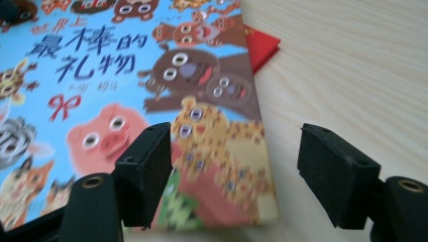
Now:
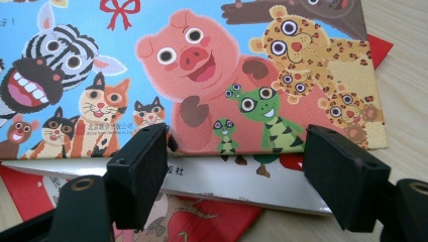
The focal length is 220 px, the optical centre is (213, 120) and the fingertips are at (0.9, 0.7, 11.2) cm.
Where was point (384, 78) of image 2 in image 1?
[274, 66]
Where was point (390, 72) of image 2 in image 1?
[280, 61]
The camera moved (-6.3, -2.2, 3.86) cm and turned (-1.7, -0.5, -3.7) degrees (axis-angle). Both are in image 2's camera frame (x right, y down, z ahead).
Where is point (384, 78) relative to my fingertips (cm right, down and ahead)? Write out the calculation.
Same point in image 1: (274, 66)
Lens distortion: small
Without the rotation = (274, 66) rotated by (1.7, 0.5, 3.7) degrees = (280, 63)
Disparity in x = 280 - 384 = -104 px
Pixels from centre = 280 - 213 = 67 px
Depth = (focal length · move right - pixels from centre · move ahead) / disparity = (220 · (-6.3) - 67 · 3.86) / (-104) = (-1386 - 258.62) / (-104) = -1644.62 / (-104) = 15.8 cm
Right of the camera ≈ 12.4 cm
Down from the camera ≈ -3.1 cm
From the fingertips = (right, down, depth) - fingertips = (12.4, -3.1, 15.8) - (0.9, 0.7, 11.2) = (11.5, -3.8, 4.6) cm
Between the fingers? no
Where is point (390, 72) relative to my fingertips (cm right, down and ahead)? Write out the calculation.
Same point in image 1: (280, 61)
Lens distortion: small
Without the rotation = (280, 61) rotated by (1.7, 0.5, 3.7) degrees = (287, 58)
Disparity in x = 287 - 390 = -103 px
Pixels from centre = 287 - 213 = 74 px
Depth = (focal length · move right - pixels from centre · move ahead) / disparity = (220 · (-6.3) - 74 · 3.86) / (-103) = (-1386 - 285.64) / (-103) = -1671.64 / (-103) = 16.2 cm
Right of the camera ≈ 13.1 cm
Down from the camera ≈ -3.7 cm
From the fingertips = (right, down, depth) - fingertips = (13.1, -3.7, 16.2) - (0.9, 0.7, 11.2) = (12.2, -4.4, 5.0) cm
Between the fingers? no
